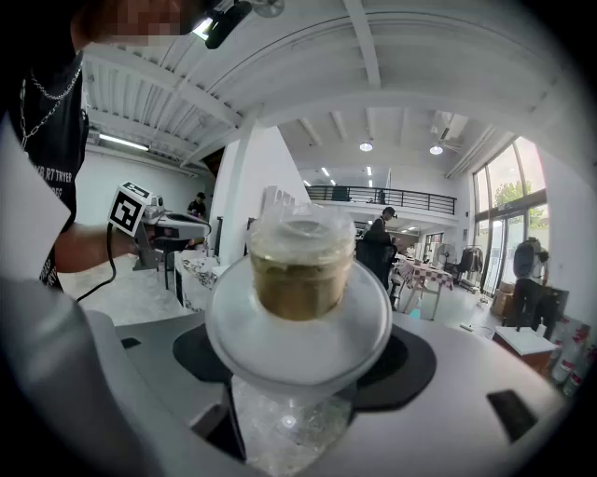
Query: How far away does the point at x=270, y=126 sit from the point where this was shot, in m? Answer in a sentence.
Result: Looking through the camera, the point at x=270, y=126 is about 1.66 metres away.
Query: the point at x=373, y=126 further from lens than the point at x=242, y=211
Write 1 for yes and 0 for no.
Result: 1
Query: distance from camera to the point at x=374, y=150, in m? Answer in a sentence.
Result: The point at x=374, y=150 lies at roughly 5.65 metres from the camera.
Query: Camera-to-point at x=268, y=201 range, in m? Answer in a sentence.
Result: The distance from the camera to the point at x=268, y=201 is 3.13 metres.
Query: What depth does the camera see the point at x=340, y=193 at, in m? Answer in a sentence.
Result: Along the camera's viewing axis, the point at x=340, y=193 is 6.85 metres out.
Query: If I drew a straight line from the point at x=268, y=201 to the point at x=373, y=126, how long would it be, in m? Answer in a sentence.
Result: distance from the point at x=268, y=201 to the point at x=373, y=126 is roughly 5.53 metres
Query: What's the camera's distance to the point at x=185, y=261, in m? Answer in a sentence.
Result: The camera sees the point at x=185, y=261 at a depth of 1.28 metres.
